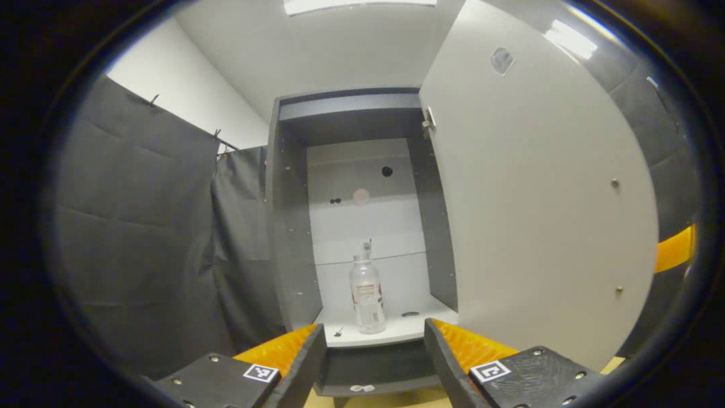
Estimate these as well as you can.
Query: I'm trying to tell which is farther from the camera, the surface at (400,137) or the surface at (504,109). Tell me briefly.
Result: That's the surface at (400,137).
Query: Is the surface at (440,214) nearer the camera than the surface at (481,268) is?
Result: No
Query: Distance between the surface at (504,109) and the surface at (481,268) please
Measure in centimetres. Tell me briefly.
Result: Looks like 28.4 centimetres.
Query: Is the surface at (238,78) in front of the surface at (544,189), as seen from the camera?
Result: No
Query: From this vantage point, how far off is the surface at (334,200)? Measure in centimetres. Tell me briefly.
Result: Its depth is about 74.5 centimetres.
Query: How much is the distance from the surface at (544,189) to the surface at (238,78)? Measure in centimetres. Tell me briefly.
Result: Best guess: 284.3 centimetres.
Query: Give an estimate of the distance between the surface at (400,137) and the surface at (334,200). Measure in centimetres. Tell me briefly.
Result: roughly 36.8 centimetres
